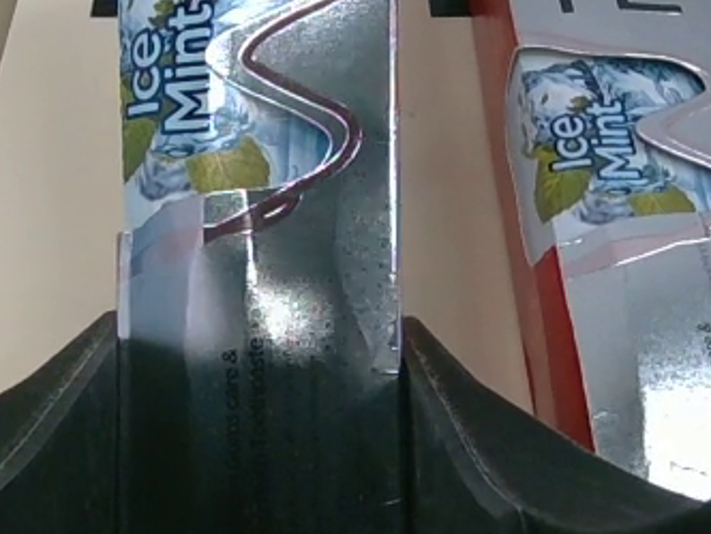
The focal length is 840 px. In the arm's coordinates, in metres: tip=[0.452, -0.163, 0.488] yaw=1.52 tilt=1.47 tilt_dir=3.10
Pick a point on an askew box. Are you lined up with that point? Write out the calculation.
Askew box: pixel (688, 350)
Going straight down, the gripper lands at: (269, 332)
Offset right in the picture ~ 0.069 m
Offset up in the picture ~ -0.009 m
Picture right, in the arm's axes = (cos(yaw), sin(yaw)) = (cos(1.52), sin(1.52)) = (0.051, 0.999)
Picture up, in the arm's axes = (-sin(yaw), cos(yaw)) = (-0.999, 0.051)
Move = offset right * picture right + offset up * picture up = 0.069 * (0.051, 0.999) + (-0.009) * (-0.999, 0.051) = (0.013, 0.068) m
Target = tip + move = (0.452, -0.163) + (0.013, 0.068) = (0.465, -0.095) m
Distance to move = sqrt(0.013**2 + 0.068**2) = 0.069 m
Lined up (within 0.02 m)? 0.069 >= 0.02, so no
